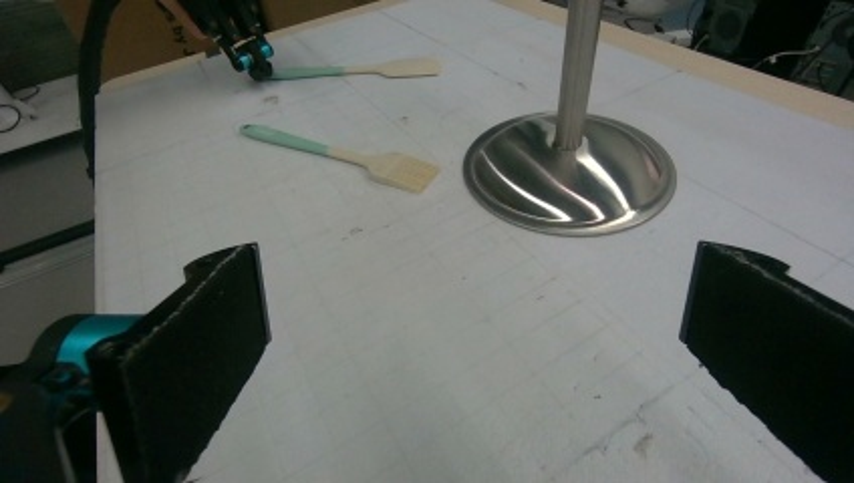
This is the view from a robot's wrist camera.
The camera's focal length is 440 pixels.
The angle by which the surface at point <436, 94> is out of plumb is 90°.
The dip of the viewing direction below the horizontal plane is 45°.
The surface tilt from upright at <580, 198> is 85°.
